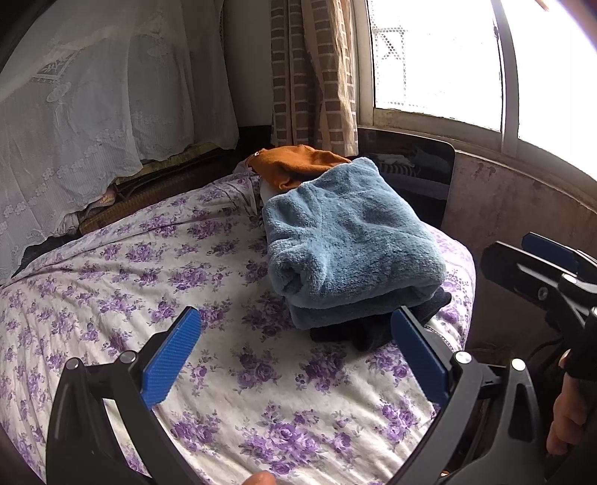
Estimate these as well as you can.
For this image, is the camera closer to the orange garment at <295, 164> or not, when compared with the point at <200, 365>?
no
Please give distance of the folded fluffy blue garment at <347, 243> from the purple-flowered bed sheet at <149, 269>. Measure in centimetres. Number only.
35.4
Say whether the purple-flowered bed sheet at <149, 269> is located less than 53 cm from the camera that shot this.
yes
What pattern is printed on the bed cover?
The bed cover is printed with purple flowers.
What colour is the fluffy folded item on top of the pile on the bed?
The fluffy folded item is light blue.
Who's farther from the camera here, the folded fluffy blue garment at <347, 243> or the checked curtain at <313, 75>?
checked curtain
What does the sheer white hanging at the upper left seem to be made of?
It seems to be made of thin, see-through fabric with lacy decoration.
